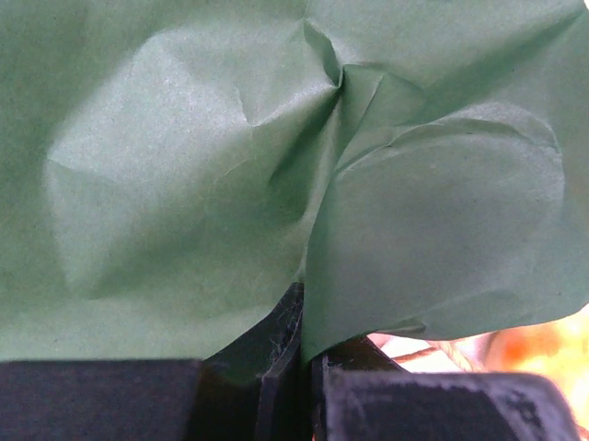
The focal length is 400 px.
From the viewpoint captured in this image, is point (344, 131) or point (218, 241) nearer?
point (344, 131)

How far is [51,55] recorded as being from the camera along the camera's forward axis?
0.705ft

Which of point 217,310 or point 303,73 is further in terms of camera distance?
point 217,310

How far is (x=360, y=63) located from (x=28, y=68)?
0.558 feet

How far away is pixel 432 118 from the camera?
189mm

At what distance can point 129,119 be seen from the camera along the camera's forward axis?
0.218 metres

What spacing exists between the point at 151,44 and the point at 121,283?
0.432 feet

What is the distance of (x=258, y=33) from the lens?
202 mm

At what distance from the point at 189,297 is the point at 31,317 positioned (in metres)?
0.099

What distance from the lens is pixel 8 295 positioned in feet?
0.820

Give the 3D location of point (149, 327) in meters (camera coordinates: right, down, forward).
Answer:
(-0.085, 0.064, 0.244)

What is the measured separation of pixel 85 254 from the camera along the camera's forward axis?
0.235 meters

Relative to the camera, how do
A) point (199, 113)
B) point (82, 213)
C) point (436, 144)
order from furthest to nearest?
point (82, 213) → point (199, 113) → point (436, 144)

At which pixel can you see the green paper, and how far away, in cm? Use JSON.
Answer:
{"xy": [215, 165], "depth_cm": 20.9}

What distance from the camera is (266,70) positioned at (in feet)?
0.669

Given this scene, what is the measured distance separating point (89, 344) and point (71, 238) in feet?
0.216

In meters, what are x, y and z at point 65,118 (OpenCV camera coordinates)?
(-0.122, -0.055, 0.225)

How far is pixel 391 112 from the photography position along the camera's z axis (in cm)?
19.1
